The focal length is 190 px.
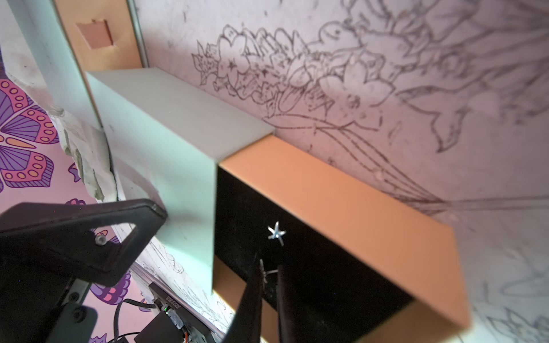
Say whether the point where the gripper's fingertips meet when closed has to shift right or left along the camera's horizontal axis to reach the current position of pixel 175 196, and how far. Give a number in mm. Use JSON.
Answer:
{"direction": "left", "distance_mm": 43}

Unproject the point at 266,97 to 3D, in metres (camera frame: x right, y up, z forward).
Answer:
(-0.001, 0.028, 0.083)

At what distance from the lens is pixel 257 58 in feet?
0.26

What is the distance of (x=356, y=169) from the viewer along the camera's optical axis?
72mm

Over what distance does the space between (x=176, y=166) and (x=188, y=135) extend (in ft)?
0.05

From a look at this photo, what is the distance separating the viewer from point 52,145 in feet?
1.44

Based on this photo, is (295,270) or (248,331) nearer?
(248,331)

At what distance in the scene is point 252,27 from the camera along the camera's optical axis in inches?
2.92

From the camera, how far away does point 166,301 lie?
352 millimetres

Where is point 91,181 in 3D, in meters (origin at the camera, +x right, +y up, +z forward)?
(-0.281, -0.020, 0.302)

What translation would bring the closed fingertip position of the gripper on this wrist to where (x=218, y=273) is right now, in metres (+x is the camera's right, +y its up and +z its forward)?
(-0.032, -0.011, 0.025)

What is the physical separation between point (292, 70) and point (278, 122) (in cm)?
2.0

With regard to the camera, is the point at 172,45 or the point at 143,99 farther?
the point at 172,45

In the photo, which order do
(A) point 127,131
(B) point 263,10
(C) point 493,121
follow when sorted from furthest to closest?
(A) point 127,131
(B) point 263,10
(C) point 493,121

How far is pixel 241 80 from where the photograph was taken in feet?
0.28

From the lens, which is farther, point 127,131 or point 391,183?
point 127,131

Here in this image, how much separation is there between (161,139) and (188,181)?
19 millimetres

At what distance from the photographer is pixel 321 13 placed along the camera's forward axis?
2.35 inches

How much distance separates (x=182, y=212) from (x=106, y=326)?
0.66 metres

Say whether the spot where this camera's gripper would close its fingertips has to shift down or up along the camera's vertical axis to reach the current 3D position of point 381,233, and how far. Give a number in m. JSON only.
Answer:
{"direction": "up", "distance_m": 0.033}

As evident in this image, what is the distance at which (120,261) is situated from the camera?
116 mm

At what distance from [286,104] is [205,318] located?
1.062 feet

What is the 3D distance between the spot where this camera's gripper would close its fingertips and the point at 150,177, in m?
0.08

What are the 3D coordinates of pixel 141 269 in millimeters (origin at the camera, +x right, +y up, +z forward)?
(-291, -217, 438)

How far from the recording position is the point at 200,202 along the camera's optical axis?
0.250ft

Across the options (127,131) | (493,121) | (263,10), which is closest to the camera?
(493,121)

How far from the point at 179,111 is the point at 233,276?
0.312ft
